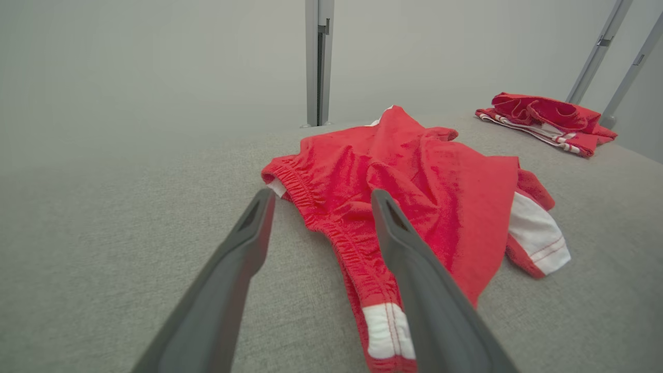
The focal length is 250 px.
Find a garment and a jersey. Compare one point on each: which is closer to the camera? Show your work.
Garment: pixel (441, 181), depth ≈ 21.4 cm
Jersey: pixel (544, 116), depth ≈ 39.1 cm
Comparison: 21.4 < 39.1
Answer: garment
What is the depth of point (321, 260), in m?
0.199
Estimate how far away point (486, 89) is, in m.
0.853
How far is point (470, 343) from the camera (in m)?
0.052
